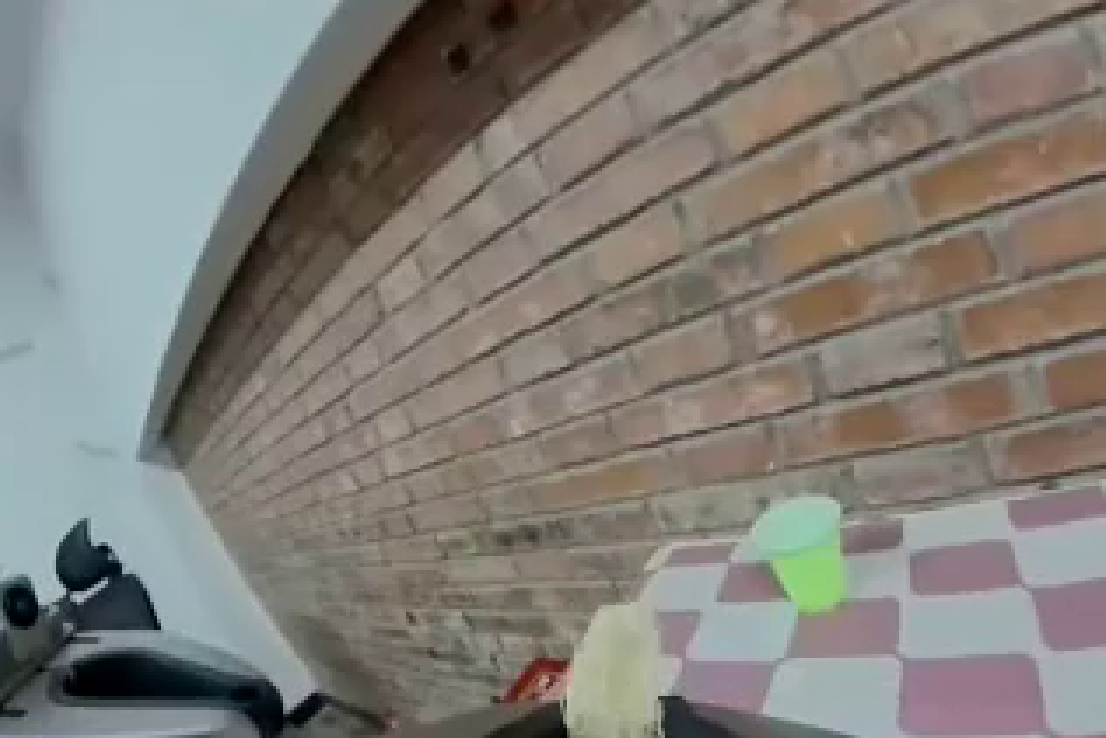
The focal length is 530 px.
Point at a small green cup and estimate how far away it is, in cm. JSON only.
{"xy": [799, 536], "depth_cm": 41.1}
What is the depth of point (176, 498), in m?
2.001
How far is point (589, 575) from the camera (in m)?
0.775
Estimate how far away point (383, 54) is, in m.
0.571
